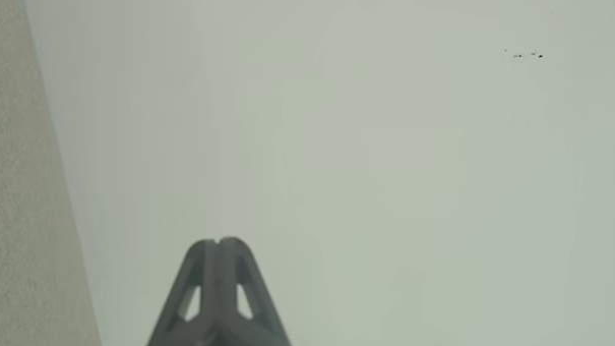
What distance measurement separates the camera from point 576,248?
2.330 ft

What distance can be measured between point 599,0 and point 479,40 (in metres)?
0.129

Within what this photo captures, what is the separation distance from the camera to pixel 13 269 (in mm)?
257

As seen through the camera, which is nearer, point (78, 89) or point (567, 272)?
point (78, 89)

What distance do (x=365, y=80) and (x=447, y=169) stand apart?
0.155 metres

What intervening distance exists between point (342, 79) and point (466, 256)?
29.8cm

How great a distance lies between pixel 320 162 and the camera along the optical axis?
637mm

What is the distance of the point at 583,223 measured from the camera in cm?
69.6

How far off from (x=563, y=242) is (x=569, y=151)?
131mm

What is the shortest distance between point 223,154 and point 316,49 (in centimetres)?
16.9

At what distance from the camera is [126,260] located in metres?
0.690

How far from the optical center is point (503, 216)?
2.241 ft

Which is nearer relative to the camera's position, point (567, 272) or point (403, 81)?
point (403, 81)

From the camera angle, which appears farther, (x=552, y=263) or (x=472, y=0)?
(x=552, y=263)

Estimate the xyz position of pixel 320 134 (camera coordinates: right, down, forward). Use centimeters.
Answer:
(1.3, -4.6, 62.2)

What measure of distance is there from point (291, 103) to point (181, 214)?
216mm

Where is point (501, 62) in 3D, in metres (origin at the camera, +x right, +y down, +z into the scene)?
(0.215, -0.123, 0.608)

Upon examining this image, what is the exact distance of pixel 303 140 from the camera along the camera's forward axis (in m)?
0.624

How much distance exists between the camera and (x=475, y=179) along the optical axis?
25.95 inches

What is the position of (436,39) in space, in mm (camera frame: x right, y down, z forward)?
(139, -147, 591)

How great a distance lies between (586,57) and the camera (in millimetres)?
615
